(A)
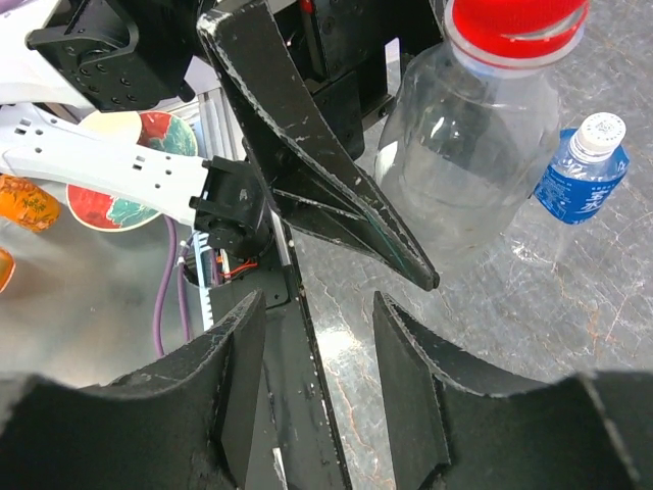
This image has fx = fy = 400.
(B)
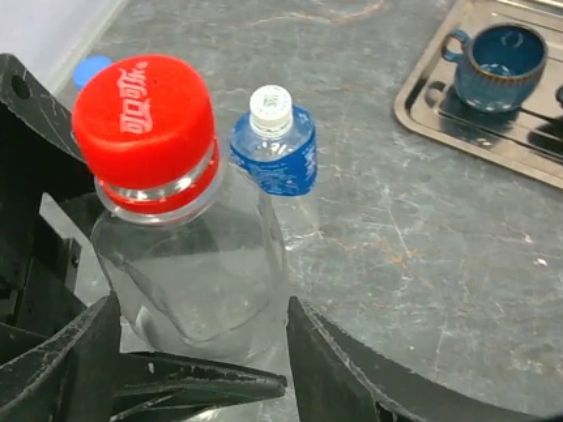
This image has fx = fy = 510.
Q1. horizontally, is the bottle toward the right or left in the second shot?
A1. left

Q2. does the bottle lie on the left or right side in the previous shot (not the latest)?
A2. right

